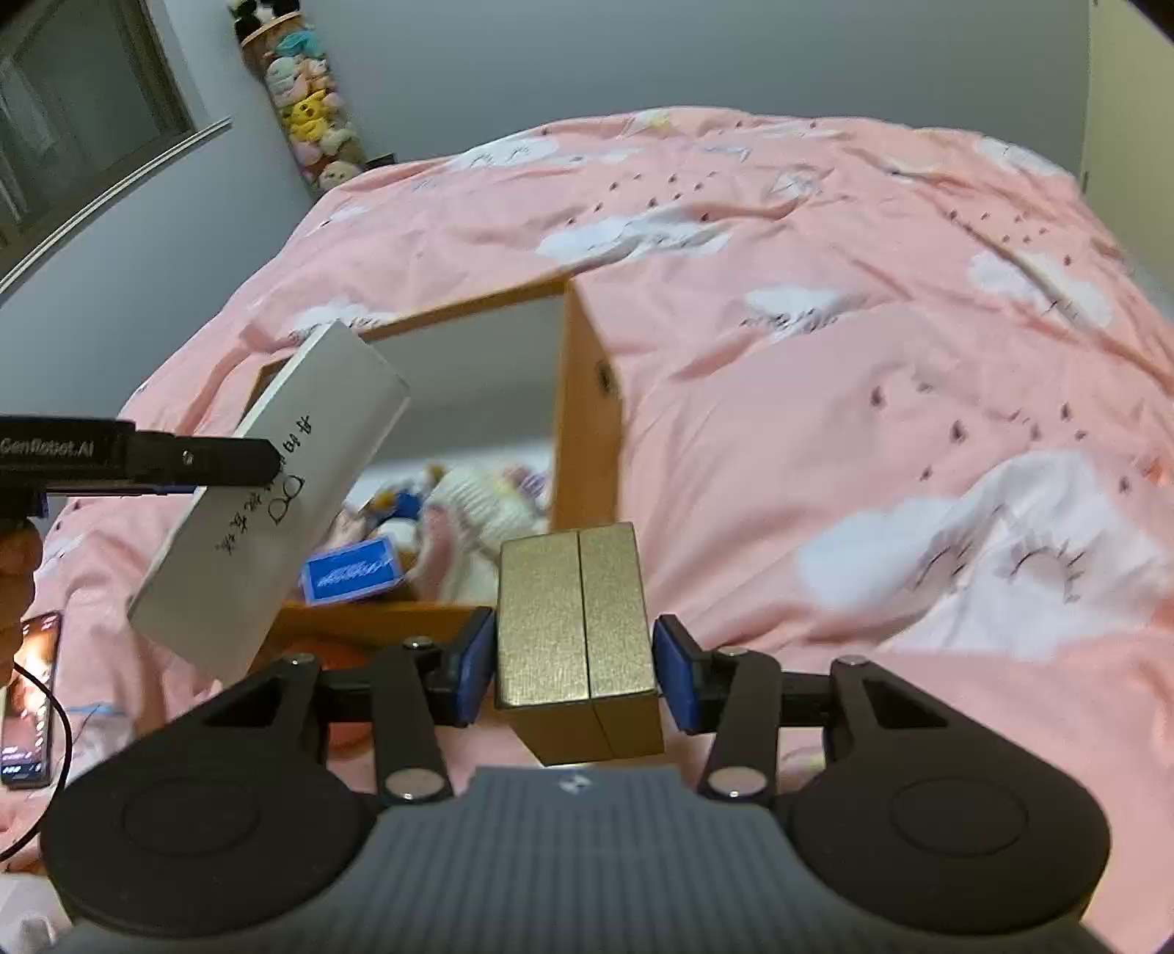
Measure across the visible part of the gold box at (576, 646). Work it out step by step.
Real span ~ 3.4 cm
Endpoints: (498, 657), (649, 637)
Apparent span = sqrt((649 - 498)**2 + (657 - 637)**2) = 152 px
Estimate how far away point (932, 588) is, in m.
0.207
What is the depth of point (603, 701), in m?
0.110
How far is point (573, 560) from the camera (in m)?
0.135
